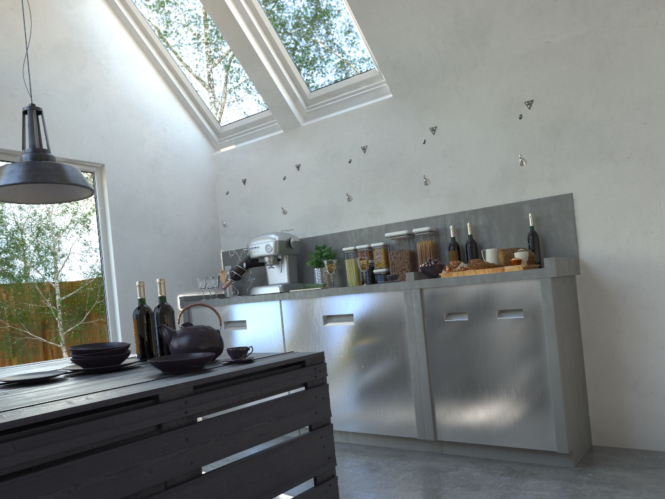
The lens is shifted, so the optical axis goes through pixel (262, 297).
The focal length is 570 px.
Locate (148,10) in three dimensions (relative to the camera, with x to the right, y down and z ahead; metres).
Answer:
(-0.86, -2.24, 4.42)

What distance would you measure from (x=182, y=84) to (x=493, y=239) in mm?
2840

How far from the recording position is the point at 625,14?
3079 mm

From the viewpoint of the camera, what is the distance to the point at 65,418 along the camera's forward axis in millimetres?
1392

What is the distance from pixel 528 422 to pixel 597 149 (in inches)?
62.9

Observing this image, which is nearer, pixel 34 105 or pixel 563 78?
pixel 34 105

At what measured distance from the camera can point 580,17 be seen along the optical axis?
3168 mm

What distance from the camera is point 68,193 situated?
251 cm

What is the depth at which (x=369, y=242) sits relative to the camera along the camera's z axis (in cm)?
417

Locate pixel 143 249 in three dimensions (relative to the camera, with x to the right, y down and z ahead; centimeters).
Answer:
(-93, -38, 447)

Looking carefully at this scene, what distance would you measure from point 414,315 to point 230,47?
7.83 feet

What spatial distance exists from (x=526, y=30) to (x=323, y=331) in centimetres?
219

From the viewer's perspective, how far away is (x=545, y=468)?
2.99 metres

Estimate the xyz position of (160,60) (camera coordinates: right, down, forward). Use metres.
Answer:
(-0.82, -1.95, 4.67)

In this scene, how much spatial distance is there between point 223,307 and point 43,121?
2.31 meters

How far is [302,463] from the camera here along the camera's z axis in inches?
79.0

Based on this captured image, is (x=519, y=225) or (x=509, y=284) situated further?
(x=519, y=225)

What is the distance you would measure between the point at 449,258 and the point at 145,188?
2381 millimetres

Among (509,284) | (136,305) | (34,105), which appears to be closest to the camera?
(34,105)

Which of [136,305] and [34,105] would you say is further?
[136,305]

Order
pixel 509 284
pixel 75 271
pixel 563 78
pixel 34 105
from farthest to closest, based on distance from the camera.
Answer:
pixel 75 271, pixel 563 78, pixel 509 284, pixel 34 105

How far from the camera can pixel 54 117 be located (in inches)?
156

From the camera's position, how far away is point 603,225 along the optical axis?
10.6 ft
